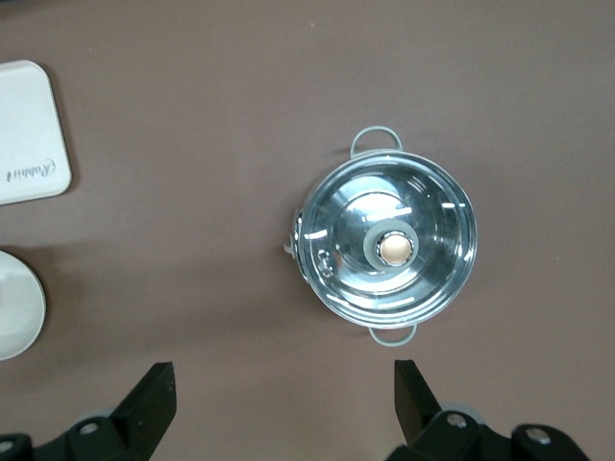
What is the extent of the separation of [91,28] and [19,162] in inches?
10.04

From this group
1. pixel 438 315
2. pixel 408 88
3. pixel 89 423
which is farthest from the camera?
pixel 438 315

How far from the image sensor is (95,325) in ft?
2.149

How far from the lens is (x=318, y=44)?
0.598 m

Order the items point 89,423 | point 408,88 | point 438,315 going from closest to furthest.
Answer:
point 89,423, point 408,88, point 438,315

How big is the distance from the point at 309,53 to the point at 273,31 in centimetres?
6.9

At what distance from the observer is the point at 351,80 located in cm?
60.3

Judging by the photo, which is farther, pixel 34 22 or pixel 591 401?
pixel 591 401

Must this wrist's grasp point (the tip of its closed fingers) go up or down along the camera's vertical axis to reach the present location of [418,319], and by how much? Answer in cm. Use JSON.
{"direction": "down", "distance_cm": 6.1}

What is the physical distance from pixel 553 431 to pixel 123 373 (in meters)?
0.722

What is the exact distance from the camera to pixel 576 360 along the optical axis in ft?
2.113

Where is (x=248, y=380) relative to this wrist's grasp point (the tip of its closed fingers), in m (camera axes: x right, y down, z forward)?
(-0.099, 0.205, 0.496)

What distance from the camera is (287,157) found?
618mm

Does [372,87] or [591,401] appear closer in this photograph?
[372,87]

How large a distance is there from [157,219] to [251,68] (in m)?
0.297

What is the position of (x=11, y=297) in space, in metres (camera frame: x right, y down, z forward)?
(-0.518, 0.113, 0.638)

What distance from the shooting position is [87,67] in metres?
0.609

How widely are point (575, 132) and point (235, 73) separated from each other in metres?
0.564

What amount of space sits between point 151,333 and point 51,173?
32.2 centimetres

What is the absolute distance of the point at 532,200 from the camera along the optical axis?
617mm

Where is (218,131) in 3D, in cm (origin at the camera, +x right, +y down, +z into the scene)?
(-15.1, -16.7, 61.6)

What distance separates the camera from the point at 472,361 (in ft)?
2.127

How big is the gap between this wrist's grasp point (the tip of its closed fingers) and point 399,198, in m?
0.468

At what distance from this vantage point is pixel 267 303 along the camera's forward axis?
0.645 meters

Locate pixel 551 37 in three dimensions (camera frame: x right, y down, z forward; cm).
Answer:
(38.5, -31.1, 58.9)

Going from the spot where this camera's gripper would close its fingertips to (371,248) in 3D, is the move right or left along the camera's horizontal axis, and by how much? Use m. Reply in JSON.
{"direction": "right", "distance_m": 0.088}
